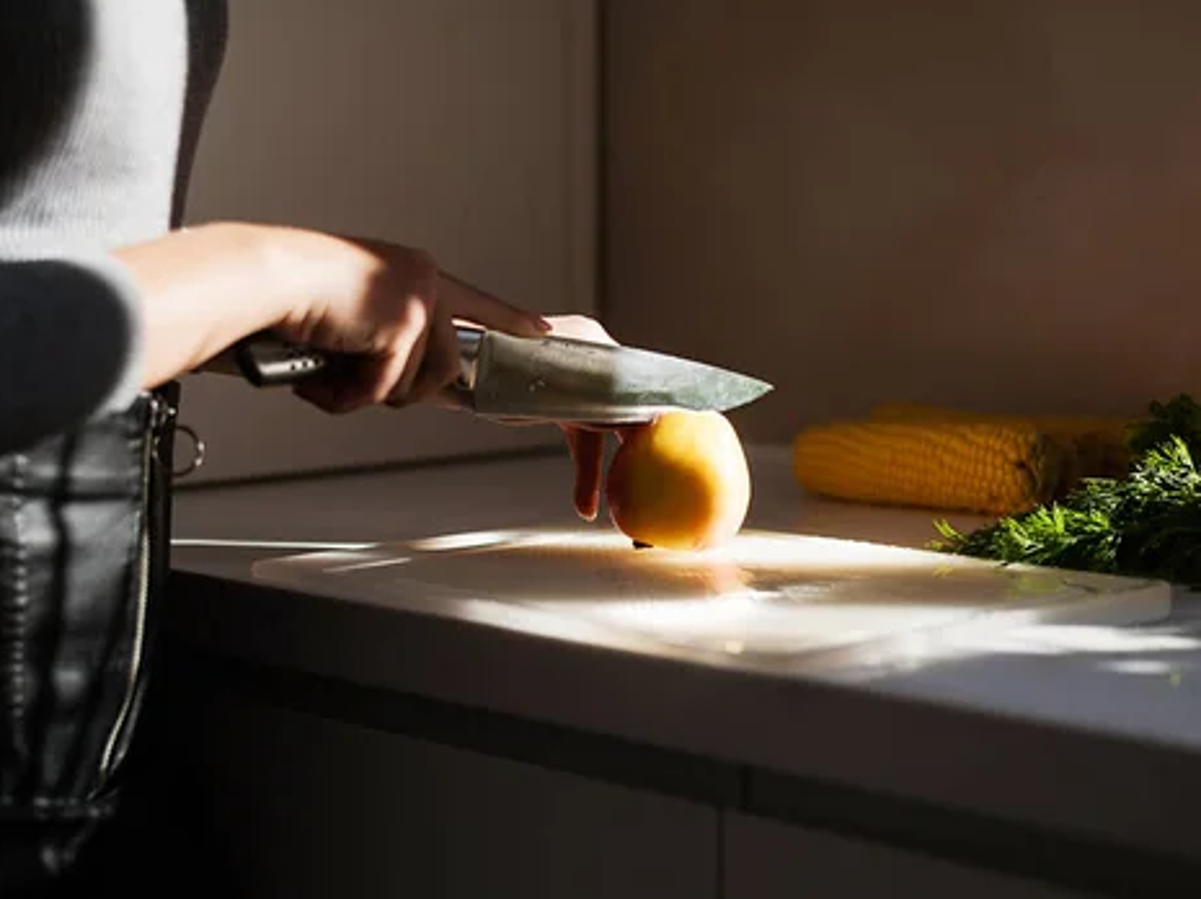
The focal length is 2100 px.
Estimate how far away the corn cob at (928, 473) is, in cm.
134.2
